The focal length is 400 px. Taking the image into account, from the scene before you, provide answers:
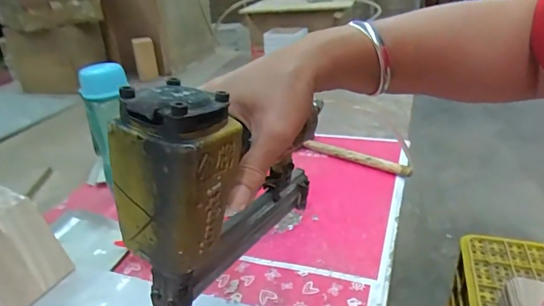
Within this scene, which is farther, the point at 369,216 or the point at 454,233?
the point at 454,233

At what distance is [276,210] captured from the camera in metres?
0.376

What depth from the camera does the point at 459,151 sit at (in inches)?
86.68

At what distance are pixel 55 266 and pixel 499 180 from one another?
6.507 feet

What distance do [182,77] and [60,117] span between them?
1.708 ft

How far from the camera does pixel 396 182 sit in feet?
2.258

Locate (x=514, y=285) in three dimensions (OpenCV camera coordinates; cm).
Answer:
(48.5, 26.4, 80.4)

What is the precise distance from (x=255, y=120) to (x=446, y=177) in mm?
1874

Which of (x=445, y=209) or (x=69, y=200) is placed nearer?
(x=69, y=200)

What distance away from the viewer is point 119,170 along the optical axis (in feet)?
0.736

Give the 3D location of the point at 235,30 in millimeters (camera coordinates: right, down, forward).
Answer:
(-242, -802, 2644)

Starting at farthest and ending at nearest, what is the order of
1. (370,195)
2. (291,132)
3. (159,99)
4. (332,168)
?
(332,168) → (370,195) → (291,132) → (159,99)

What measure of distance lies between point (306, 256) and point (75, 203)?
1.420 feet

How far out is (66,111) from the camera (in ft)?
3.606

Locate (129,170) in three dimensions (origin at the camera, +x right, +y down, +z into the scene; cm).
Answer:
(-7.8, 0.9, 21.9)

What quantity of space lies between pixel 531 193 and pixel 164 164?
2.062 metres

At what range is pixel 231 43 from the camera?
2663 mm

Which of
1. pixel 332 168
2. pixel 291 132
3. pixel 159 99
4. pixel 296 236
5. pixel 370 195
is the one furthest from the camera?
pixel 332 168

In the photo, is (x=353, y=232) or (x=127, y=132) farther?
(x=353, y=232)

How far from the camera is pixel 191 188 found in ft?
0.697

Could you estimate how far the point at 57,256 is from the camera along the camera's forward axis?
1.685 feet

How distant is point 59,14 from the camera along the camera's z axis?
3.844ft

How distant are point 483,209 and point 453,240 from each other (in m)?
0.308
